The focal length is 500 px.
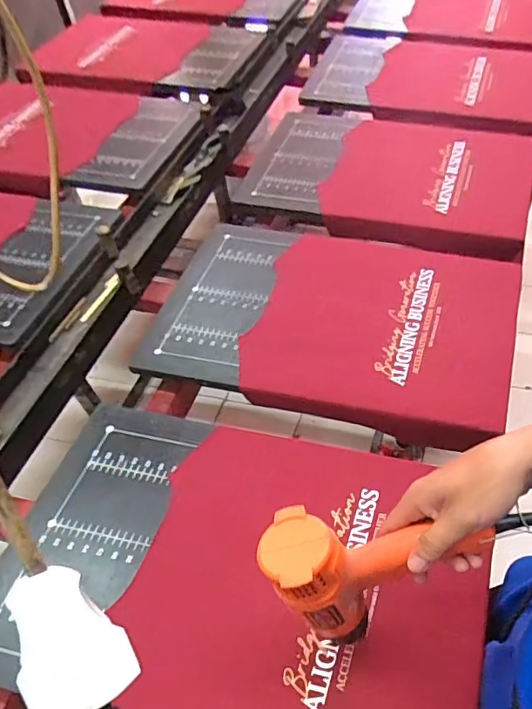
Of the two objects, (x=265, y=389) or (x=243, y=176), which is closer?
(x=265, y=389)

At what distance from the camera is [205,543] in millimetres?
611

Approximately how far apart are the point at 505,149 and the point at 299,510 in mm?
1288

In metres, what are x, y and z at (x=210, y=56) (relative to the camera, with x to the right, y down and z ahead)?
(-0.129, -0.831, 1.880)

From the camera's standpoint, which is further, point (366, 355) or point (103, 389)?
point (103, 389)

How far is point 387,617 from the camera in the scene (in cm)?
49.6

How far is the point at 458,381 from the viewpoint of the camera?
0.766 m

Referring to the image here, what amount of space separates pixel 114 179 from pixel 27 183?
8.26 inches

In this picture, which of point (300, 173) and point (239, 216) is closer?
point (239, 216)

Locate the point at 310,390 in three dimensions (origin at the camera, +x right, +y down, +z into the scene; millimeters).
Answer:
(72, 64, 776)

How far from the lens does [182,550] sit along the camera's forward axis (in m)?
0.611

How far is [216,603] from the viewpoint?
563mm

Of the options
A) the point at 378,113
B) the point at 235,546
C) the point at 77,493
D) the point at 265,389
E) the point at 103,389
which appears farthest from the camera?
the point at 103,389

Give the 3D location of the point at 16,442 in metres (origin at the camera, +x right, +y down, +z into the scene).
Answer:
(-0.366, 0.150, 0.816)

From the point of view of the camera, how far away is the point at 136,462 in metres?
0.729

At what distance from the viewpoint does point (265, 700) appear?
46.0 centimetres

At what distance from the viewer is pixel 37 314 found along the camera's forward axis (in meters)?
1.008

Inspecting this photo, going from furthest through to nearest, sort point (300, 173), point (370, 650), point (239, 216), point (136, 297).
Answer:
point (300, 173)
point (239, 216)
point (136, 297)
point (370, 650)

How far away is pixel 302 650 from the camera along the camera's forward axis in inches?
19.44

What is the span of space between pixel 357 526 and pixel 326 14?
2011 mm

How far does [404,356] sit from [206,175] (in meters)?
0.648

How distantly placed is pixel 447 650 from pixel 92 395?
1.761 meters

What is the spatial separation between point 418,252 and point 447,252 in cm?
6.6
